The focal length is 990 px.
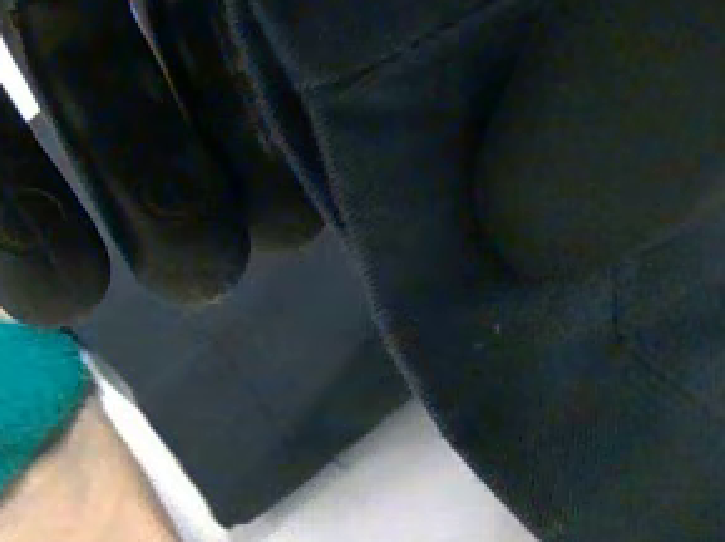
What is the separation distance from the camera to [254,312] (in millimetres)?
306

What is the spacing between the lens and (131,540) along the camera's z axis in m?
0.275

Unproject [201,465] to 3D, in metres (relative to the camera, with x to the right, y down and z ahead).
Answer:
(-0.047, 0.057, 0.283)

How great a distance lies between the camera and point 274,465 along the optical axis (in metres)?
0.274

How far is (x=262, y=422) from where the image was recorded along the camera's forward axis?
0.283 m

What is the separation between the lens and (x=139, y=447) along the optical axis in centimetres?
30.0

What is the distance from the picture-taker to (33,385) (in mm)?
298

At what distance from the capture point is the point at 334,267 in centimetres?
30.5

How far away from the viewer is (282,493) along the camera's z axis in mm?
268

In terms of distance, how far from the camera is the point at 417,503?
250 mm

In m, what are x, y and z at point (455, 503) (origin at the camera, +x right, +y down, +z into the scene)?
(0.023, 0.058, 0.246)
